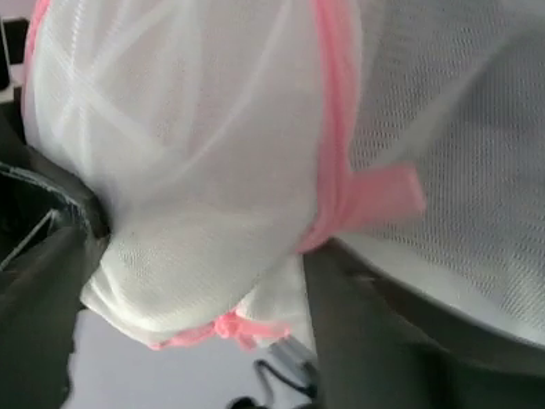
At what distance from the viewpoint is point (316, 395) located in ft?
2.123

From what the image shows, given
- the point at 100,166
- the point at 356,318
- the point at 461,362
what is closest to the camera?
the point at 461,362

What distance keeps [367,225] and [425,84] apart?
3.8 centimetres

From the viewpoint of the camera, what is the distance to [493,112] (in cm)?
14.5

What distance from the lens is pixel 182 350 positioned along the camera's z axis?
0.856 metres

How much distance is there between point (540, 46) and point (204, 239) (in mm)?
101

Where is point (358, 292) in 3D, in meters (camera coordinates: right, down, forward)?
(0.015, 0.016, 0.104)

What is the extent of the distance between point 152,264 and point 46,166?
6.0cm

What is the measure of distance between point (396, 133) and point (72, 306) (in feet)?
0.294

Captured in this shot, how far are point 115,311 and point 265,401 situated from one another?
0.764 metres

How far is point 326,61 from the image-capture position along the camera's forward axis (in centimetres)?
11.5

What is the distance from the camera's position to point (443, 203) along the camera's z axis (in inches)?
5.63

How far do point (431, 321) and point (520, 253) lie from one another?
0.231ft

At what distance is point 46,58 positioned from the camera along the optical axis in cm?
17.5

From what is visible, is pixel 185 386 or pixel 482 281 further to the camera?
pixel 185 386

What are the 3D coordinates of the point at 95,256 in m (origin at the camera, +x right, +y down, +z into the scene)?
(-0.052, 0.015, 0.155)

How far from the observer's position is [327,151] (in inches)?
4.66

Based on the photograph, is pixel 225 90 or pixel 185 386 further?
pixel 185 386

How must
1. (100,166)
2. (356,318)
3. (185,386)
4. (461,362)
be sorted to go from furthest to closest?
(185,386) → (100,166) → (356,318) → (461,362)

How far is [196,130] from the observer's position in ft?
0.433

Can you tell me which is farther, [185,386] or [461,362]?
[185,386]

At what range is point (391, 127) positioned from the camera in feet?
0.444

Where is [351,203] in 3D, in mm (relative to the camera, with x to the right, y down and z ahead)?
(18, 0, 127)
